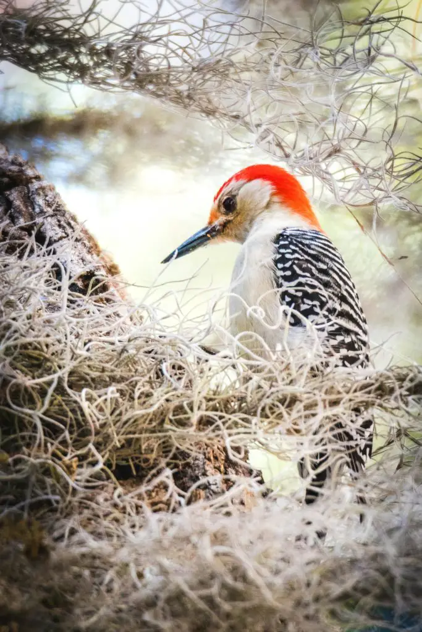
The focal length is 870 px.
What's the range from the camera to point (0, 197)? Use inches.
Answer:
The camera is 18.4 in from point (0, 197).
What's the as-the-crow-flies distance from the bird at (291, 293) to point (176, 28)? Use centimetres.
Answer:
Best guess: 15.1 cm.
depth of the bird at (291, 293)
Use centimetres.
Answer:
44.0 cm or so.
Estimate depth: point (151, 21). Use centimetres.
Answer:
Estimated at 44.7 cm.
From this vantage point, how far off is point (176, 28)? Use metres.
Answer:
About 0.453 m.
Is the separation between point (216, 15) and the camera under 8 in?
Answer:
No.
